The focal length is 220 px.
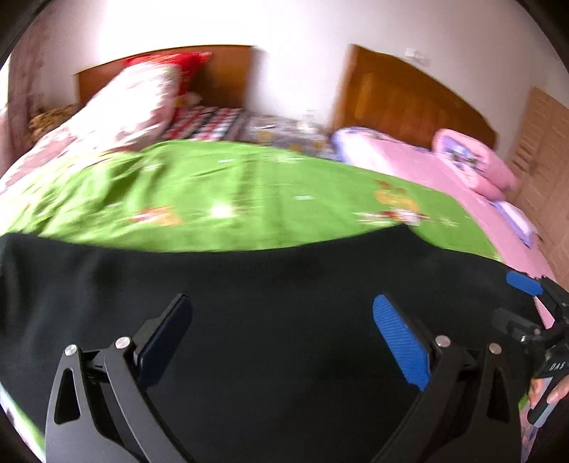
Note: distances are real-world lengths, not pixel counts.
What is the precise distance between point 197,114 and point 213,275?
1265mm

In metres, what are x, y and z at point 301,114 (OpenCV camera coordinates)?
(0.123, -0.859, 1.389)

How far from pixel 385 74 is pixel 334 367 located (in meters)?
1.62

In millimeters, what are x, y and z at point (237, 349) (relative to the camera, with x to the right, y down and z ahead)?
(-33, 81, 140)

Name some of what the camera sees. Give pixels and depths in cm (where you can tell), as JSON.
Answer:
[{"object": "floral pillow", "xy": [131, 103], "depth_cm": 74.9}, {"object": "wooden headboard", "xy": [220, 71], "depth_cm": 109.6}, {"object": "pink bed", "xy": [444, 167], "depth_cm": 109.6}, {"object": "rolled pink blanket", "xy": [473, 163]}, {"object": "green bed sheet", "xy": [230, 192], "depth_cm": 29.8}]

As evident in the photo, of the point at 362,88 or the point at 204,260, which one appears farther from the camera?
the point at 362,88

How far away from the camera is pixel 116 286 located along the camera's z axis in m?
0.15

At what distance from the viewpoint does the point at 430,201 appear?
1.407ft

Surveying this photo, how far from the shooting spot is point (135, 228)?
21.0 cm

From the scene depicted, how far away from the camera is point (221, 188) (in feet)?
0.99

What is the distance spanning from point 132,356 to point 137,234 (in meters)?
0.19

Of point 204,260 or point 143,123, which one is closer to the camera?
point 204,260

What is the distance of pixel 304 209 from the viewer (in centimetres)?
30.2

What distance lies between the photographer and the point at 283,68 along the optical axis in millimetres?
1150

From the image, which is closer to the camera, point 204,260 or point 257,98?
point 204,260

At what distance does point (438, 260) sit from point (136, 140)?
960mm

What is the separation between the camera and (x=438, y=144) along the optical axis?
1253mm

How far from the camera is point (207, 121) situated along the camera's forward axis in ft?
3.46
